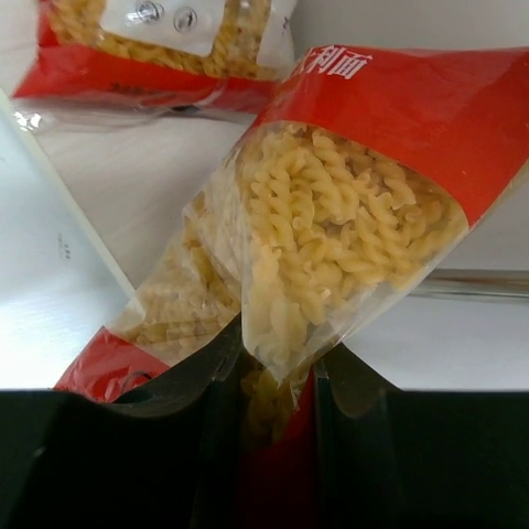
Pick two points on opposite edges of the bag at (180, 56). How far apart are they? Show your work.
Physical size ~ 12.6 cm
Opposite edges: (38, 56), (293, 56)
Size in pixels = 293 - 38 = 255 px
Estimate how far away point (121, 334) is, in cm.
17.1
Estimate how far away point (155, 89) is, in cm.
19.8
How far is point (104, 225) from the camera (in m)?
0.223
